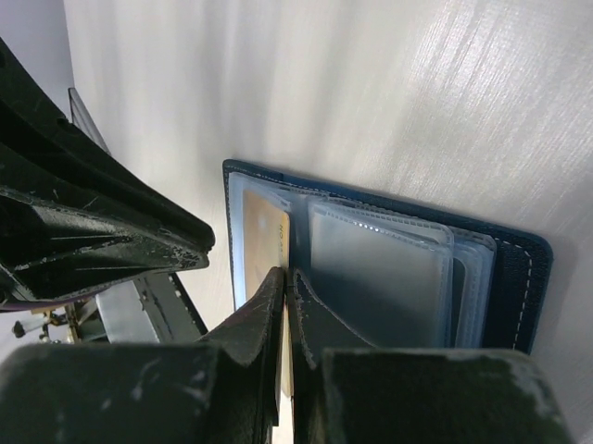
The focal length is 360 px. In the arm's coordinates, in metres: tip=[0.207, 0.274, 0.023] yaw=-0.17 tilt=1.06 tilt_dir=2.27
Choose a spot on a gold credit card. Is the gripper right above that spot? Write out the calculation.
Gold credit card: pixel (266, 224)
Where the gripper would land: (311, 267)
Gap right in the picture ≈ -0.021 m
Gap up in the picture ≈ 0.016 m
Picture right, in the arm's axes = (cos(yaw), sin(yaw)) = (cos(-0.17), sin(-0.17)) = (0.986, -0.169)
Picture up, in the arm's axes = (-sin(yaw), cos(yaw)) = (0.169, 0.986)
Move = gap right * picture right + gap up * picture up = -0.021 * (0.986, -0.169) + 0.016 * (0.169, 0.986) = (-0.018, 0.019) m
Target = tip + move = (0.207, 0.274) + (-0.018, 0.019) = (0.189, 0.293) m
Length of the move = sqrt((-0.018)^2 + 0.019^2) = 0.026 m
Lined up (within 0.02 m)? 0.026 >= 0.02, so no
